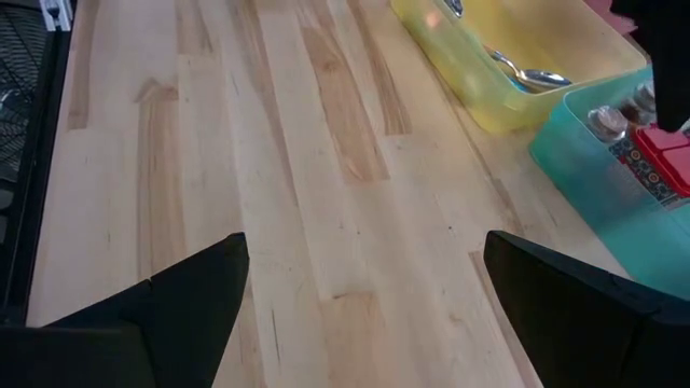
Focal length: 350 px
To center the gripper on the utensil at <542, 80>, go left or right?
right

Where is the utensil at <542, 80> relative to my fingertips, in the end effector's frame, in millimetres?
right by 217, then up by 35, then forward by 322

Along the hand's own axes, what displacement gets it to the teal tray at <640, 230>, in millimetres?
right by 247, then down by 81, then forward by 175

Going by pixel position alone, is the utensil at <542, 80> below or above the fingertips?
above

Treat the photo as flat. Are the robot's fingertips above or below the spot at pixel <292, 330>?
above

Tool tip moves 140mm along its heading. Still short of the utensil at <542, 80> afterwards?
yes

